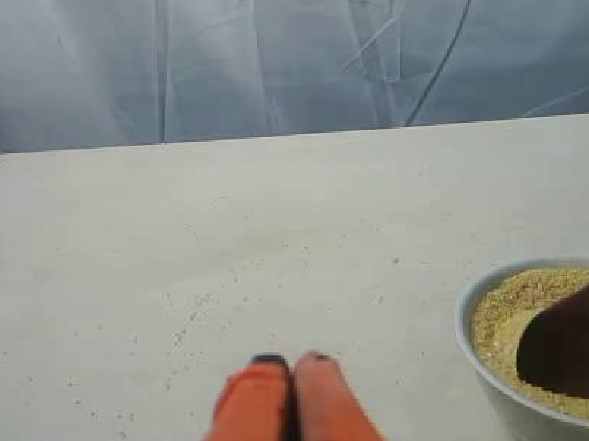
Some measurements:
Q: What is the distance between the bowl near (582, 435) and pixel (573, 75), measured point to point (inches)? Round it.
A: About 22 in.
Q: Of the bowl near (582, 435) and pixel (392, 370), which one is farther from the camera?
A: Pixel (392, 370), it's more distant.
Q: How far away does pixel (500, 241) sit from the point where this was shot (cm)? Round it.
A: It's about 51 cm away.
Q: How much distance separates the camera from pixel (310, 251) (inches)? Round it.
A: 20 in.
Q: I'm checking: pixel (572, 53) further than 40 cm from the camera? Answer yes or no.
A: Yes.
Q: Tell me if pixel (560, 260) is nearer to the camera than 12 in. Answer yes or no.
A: No.
